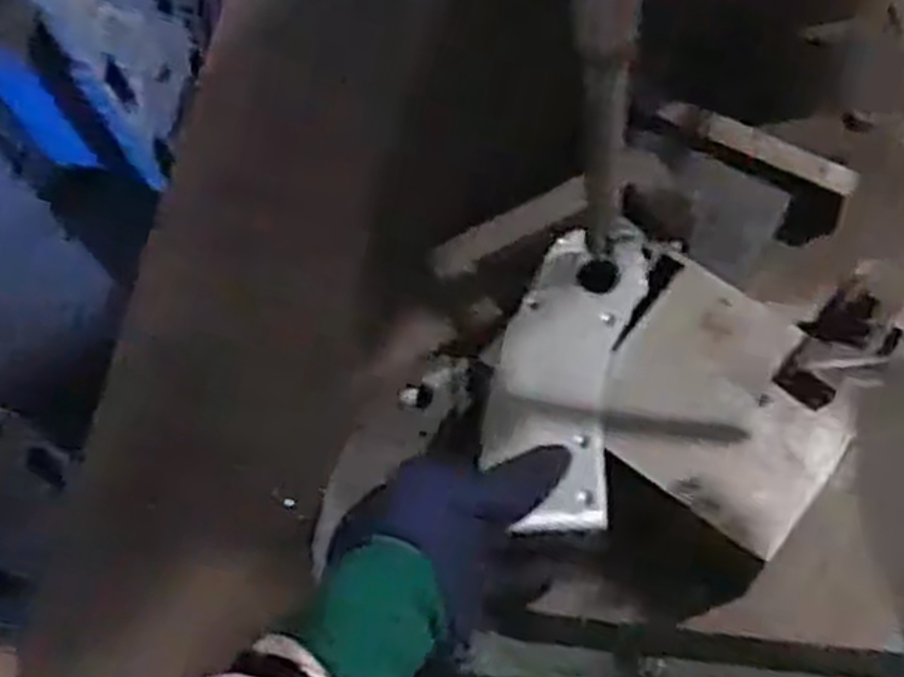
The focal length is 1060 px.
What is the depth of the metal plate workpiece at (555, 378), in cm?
55.2
